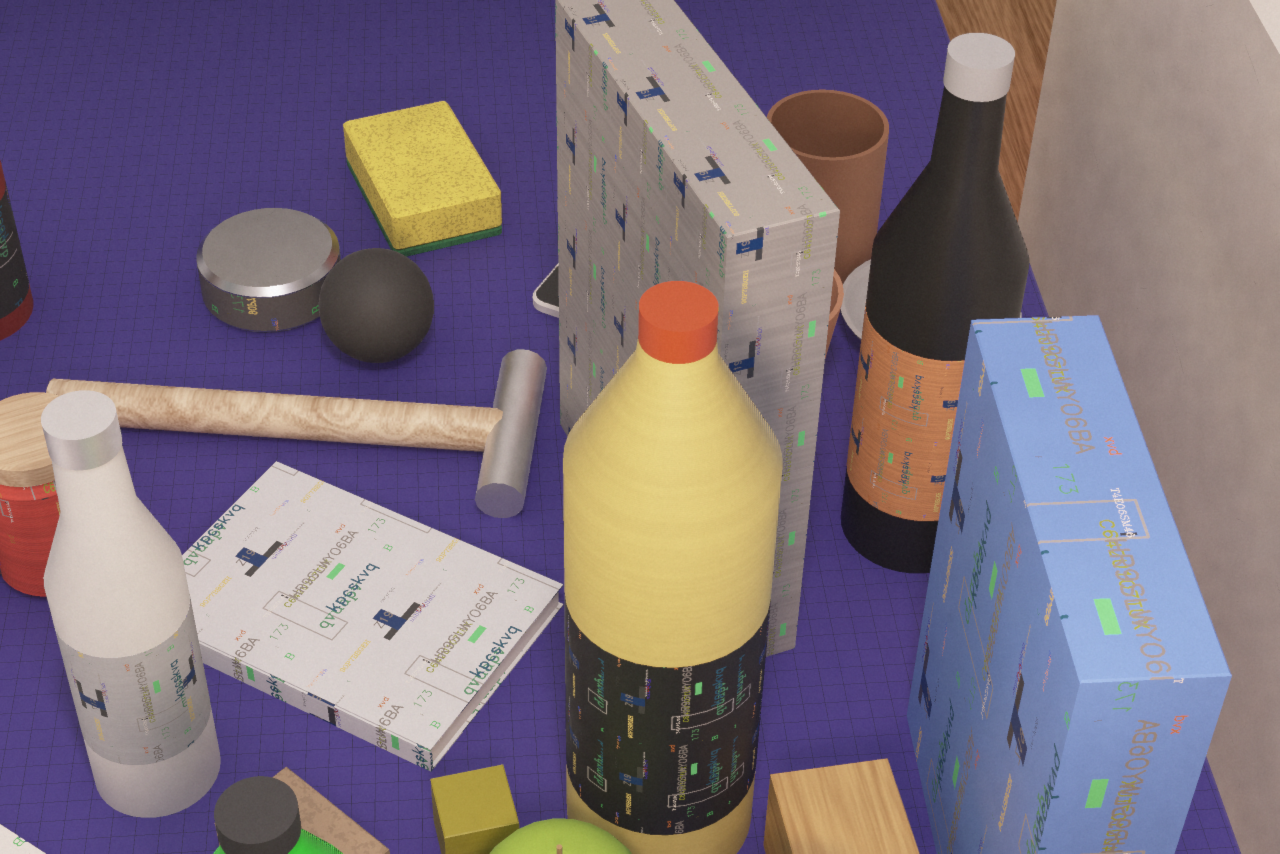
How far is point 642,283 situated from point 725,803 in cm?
24.4

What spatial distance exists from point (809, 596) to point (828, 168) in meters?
0.268

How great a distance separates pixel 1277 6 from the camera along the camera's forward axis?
4.057ft

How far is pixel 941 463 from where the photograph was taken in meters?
1.055

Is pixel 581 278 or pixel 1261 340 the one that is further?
pixel 1261 340

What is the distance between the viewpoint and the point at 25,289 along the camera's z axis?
48.84 inches

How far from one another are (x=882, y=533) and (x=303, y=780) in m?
0.331

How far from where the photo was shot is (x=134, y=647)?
2.973 ft

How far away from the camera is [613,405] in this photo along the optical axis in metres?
0.806

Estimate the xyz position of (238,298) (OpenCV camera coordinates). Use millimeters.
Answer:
(-236, -75, 1224)

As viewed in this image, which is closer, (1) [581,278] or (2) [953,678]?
(2) [953,678]

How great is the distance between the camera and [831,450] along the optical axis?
117.9 centimetres

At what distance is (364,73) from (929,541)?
0.581 meters

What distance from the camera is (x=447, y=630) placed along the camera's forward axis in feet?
3.457

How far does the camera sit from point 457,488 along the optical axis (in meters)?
1.151

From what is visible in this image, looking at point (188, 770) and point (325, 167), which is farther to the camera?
point (325, 167)

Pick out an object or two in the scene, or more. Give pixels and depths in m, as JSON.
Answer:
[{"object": "bottle", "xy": [668, 588], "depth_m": 0.824}, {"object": "box", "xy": [1058, 614], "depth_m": 0.745}]

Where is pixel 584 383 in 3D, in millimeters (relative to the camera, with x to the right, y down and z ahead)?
(-30, -23, 1122)
